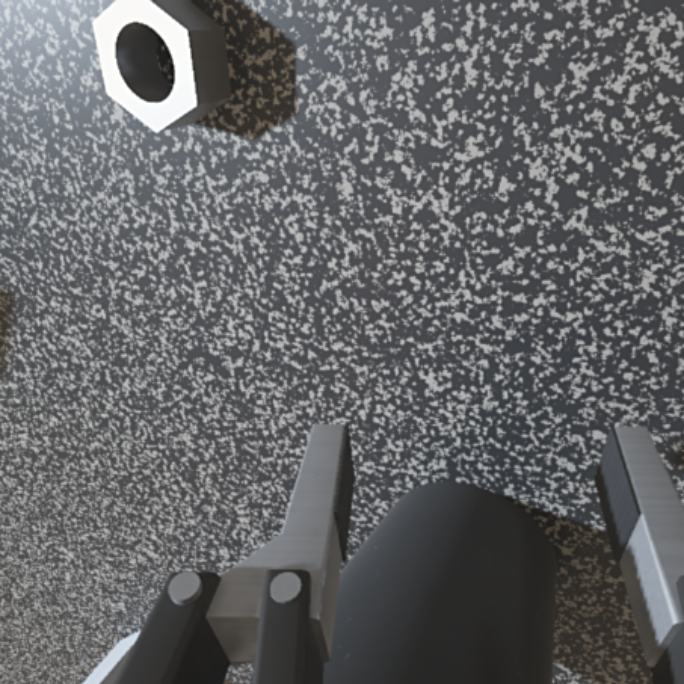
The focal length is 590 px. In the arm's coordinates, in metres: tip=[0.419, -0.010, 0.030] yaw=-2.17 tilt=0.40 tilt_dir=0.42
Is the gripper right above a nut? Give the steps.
Nut: at (142, 67)
Where the gripper would land: (518, 359)
Gap right in the image ≈ -0.096 m
Gap up in the image ≈ 0.065 m
Image right, in the arm's axes = (cos(yaw), sin(yaw)) = (cos(-2.17), sin(-2.17)) = (-0.564, -0.826)
Image up, in the arm's axes = (-sin(yaw), cos(yaw)) = (0.826, -0.564)
Move = gap right * image right + gap up * image up = -0.096 * (-0.564, -0.826) + 0.065 * (0.826, -0.564) = (0.108, 0.043) m
Goal = tip + move = (0.419, -0.010) + (0.108, 0.043) = (0.527, 0.033) m
Distance to move = sqrt(0.108^2 + 0.043^2) = 0.116 m
Lined up (within 0.02 m)? 0.116 >= 0.02, so no
